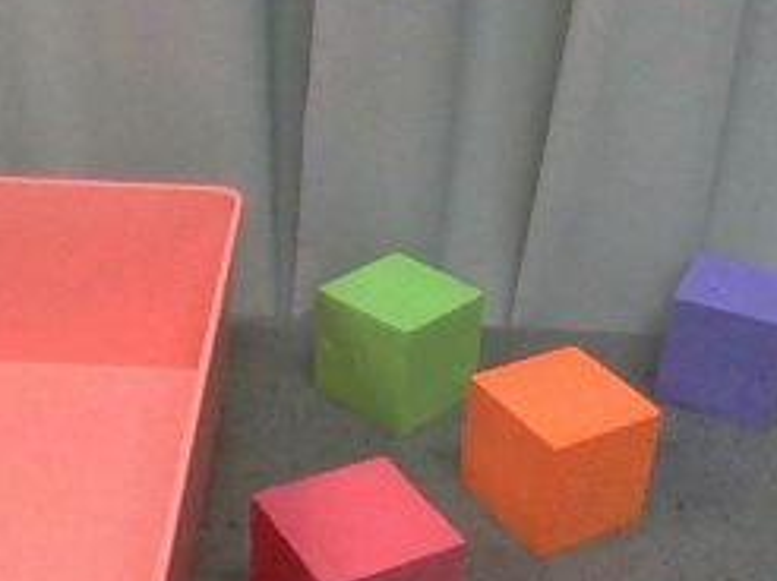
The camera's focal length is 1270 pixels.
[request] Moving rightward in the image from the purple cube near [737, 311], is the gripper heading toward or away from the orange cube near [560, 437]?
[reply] Away from
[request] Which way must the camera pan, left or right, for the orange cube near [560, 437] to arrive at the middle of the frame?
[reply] Right
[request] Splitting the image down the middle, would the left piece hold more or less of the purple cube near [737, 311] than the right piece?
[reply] Less
